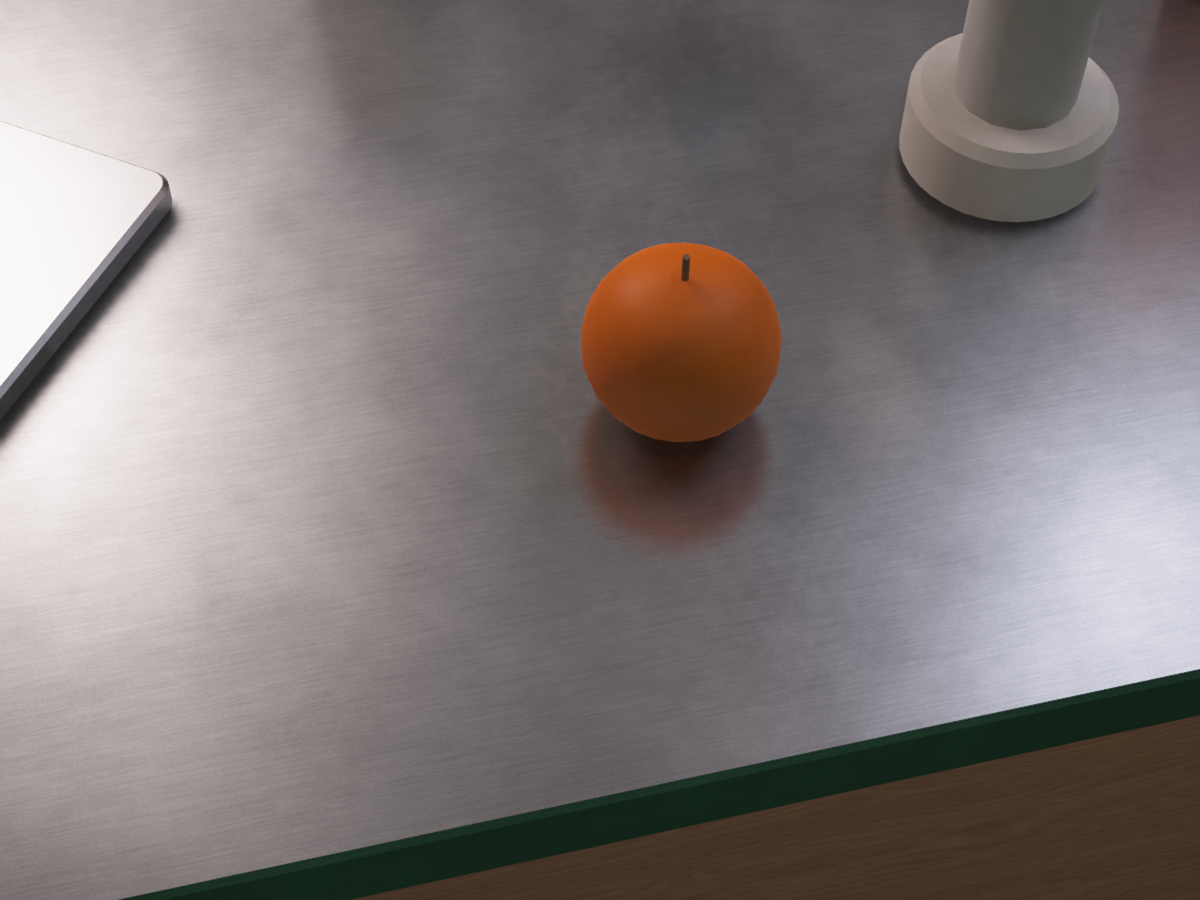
<question>Judging from the image, how far is the surface at column 1094, row 720 from the surface at column 653, row 329?</question>
<answer>18.8 cm</answer>
<question>Estimate depth: the surface at column 678, row 231.</question>
<answer>73.0 cm</answer>
<question>Is the surface at column 653, row 329 in front of the surface at column 159, row 185, as seen from the camera?</question>
<answer>Yes</answer>
<question>How far is the surface at column 1094, row 720 from me, looking through this camera?</question>
<answer>62.0 cm</answer>
